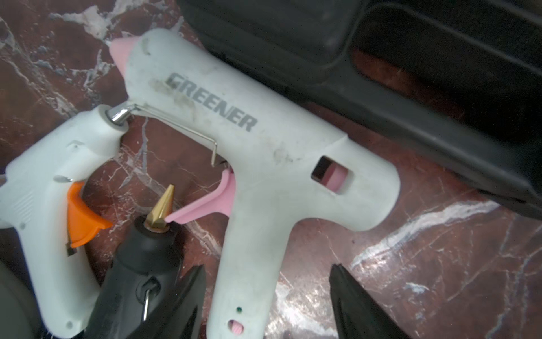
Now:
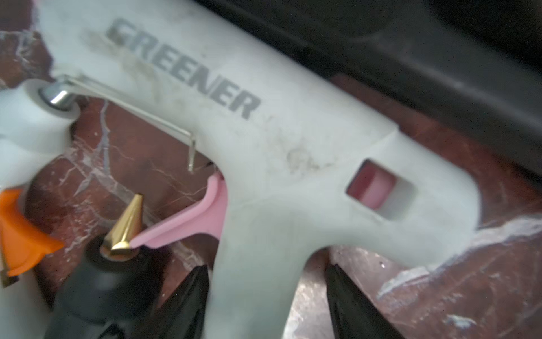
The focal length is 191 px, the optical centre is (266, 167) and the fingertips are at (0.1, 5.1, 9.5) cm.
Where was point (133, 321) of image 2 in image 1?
[166, 276]
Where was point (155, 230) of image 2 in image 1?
[184, 209]
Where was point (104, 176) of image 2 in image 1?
[142, 174]
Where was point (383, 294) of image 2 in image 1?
[354, 265]
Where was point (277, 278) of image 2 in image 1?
[269, 240]
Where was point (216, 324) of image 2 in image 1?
[226, 275]
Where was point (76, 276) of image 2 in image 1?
[128, 240]
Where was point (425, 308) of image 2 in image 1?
[388, 277]
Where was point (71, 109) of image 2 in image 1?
[123, 124]
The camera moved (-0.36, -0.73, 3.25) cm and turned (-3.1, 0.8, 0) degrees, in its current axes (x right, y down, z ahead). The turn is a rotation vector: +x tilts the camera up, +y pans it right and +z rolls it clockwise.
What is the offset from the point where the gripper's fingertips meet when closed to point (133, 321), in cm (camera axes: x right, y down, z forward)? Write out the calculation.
In image 1: (166, 276)
Lens distortion: small
Corrected for the turn = (166, 276) rotated by (3.1, -0.8, 0) degrees = (166, 263)
Shift in y = 263 − 321 = -58 px
Pixels from centre = 263 − 167 = 96 px
Depth = (focal length × move down − pixels from centre × move ahead) ÷ shift = (191 × (-0.73) − 96 × 3.25) ÷ (-58) = (-139.43 − 312) ÷ (-58) = -451.43 ÷ (-58) = 7.8 cm
Right of the camera ≈ -5.4 cm
Down from the camera ≈ 5.9 cm
Offset = (right, down, depth) − fingertips = (-5.4, 5.9, 7.8) − (0.1, 5.1, 9.5) = (-5.5, 0.8, -1.7) cm
Between the fingers? no
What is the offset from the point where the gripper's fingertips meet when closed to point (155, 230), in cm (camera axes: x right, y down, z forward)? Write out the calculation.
In image 1: (184, 209)
Lens distortion: small
Corrected for the turn = (184, 209) rotated by (3.1, -0.8, 0) degrees = (182, 199)
Shift in y = 199 − 230 = -31 px
Pixels from centre = 199 − 167 = 32 px
Depth = (focal length × move down − pixels from centre × move ahead) ÷ shift = (191 × (-0.73) − 32 × 3.25) ÷ (-31) = (-139.43 − 104) ÷ (-31) = -243.43 ÷ (-31) = 7.9 cm
Right of the camera ≈ -4.5 cm
Down from the camera ≈ 2.4 cm
Offset = (right, down, depth) − fingertips = (-4.5, 2.4, 7.9) − (0.1, 5.1, 9.5) = (-4.6, -2.7, -1.6) cm
Between the fingers? no
